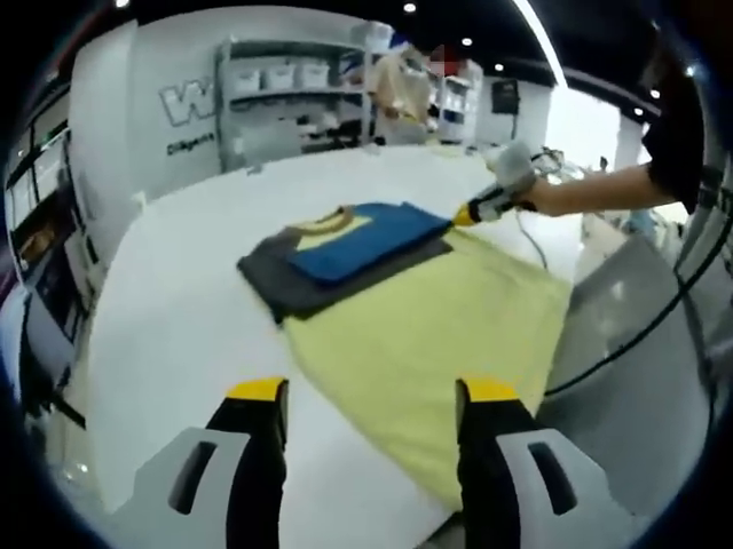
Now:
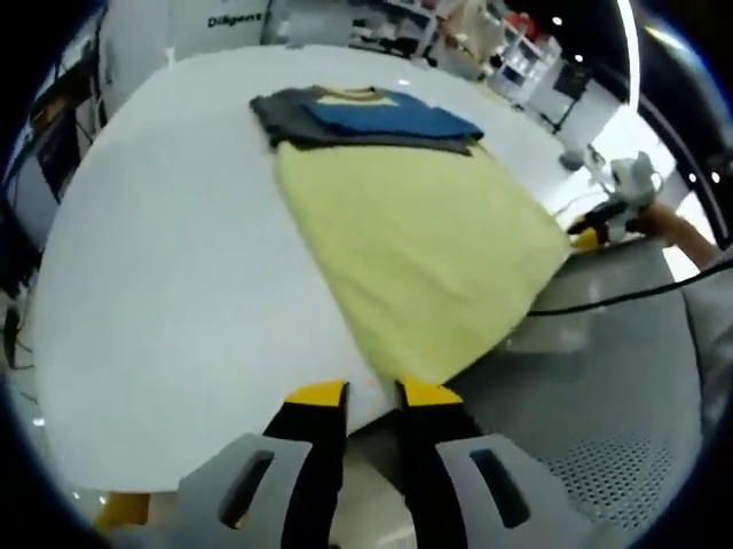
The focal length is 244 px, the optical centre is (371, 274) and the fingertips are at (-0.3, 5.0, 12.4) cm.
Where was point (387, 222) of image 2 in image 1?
[405, 371]
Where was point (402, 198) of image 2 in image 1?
[409, 338]
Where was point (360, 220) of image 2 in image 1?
[382, 379]
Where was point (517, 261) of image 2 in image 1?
[526, 344]
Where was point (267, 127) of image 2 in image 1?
[266, 300]
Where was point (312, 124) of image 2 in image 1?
[304, 285]
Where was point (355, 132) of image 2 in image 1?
[344, 278]
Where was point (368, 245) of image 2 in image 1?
[397, 401]
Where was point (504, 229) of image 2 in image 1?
[506, 318]
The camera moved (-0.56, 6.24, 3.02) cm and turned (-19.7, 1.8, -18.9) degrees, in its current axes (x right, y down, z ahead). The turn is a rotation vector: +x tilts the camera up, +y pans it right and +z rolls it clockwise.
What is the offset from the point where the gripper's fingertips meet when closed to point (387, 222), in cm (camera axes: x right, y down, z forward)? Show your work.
Match in image 1: (405, 371)
Lens distortion: too large to triangulate
Depth by eye ≈ 19.6 cm
Right of the camera = (x - centre x) * depth / focal length = (387 - 371) * 19.6 / 244 = 1.3 cm
Down from the camera = (y - centre y) * depth / focal length = (222 - 274) * 19.6 / 244 = -4.2 cm
From the fingertips = (right, down, depth) - fingertips = (1.3, -4.2, 19.6) - (-0.3, 5.0, 12.4) = (1.6, -9.2, 7.2) cm
Would the fingertips close on that exact spot? no
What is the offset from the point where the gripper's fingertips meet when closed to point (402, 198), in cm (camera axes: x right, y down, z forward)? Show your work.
Match in image 1: (409, 338)
Lens distortion: too large to triangulate
Depth by eye ≈ 21.7 cm
Right of the camera ≈ 2.9 cm
Down from the camera ≈ -7.1 cm
From the fingertips = (right, down, depth) - fingertips = (2.9, -7.1, 21.7) - (-0.3, 5.0, 12.4) = (3.2, -12.1, 9.3) cm
Would the fingertips close on that exact spot? no
